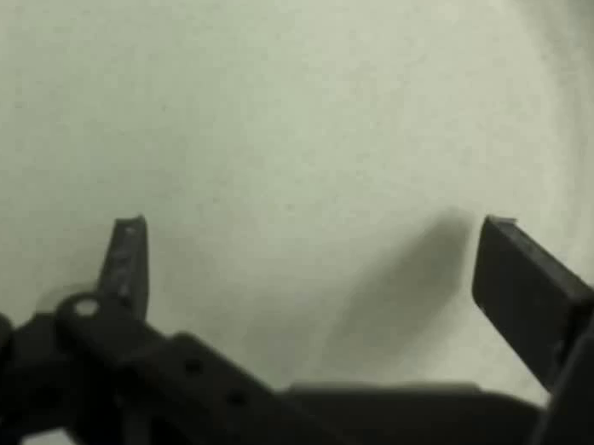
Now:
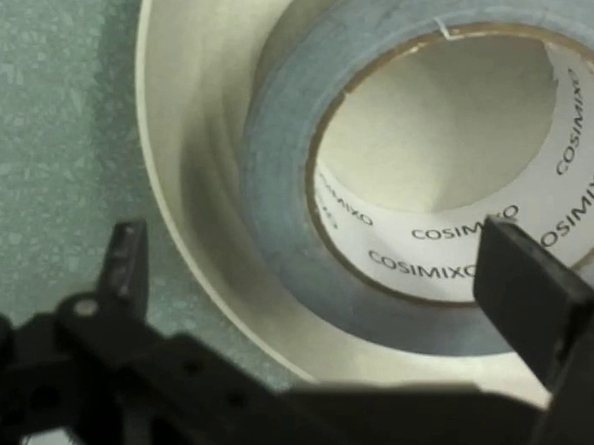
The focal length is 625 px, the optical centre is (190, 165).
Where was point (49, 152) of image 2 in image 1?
out of view
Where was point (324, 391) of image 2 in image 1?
on the gripper
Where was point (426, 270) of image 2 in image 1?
moved
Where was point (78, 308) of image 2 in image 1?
on the gripper
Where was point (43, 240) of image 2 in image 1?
out of view
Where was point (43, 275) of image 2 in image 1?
out of view
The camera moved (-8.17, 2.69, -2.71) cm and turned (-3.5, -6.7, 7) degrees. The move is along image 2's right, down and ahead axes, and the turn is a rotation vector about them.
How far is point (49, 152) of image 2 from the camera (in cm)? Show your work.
Same point in image 1: out of view, so can't triangulate
Estimated depth ≈ 24.3 cm
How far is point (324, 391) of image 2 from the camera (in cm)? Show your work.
Same point in image 1: it moves with the camera, so can't triangulate
Estimated depth ≈ 9.8 cm
